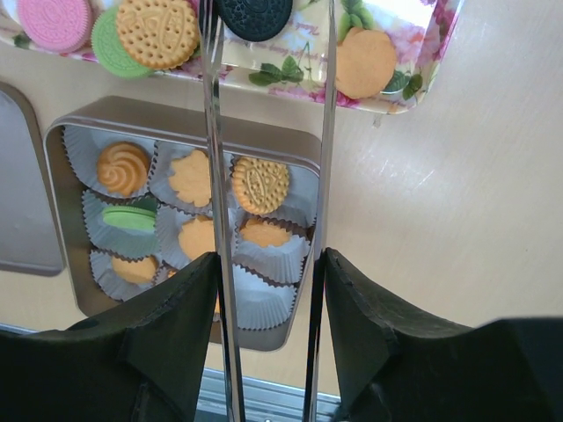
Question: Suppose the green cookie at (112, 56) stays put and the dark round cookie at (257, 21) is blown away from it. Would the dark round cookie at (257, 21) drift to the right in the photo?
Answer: yes

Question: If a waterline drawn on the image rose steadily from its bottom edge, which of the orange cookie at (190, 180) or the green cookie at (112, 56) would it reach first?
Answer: the orange cookie

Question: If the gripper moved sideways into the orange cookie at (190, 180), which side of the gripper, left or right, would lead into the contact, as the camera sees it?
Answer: left

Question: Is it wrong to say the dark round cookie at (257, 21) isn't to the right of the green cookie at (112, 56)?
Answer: yes

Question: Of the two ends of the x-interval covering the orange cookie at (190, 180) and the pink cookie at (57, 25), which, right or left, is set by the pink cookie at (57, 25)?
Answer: left

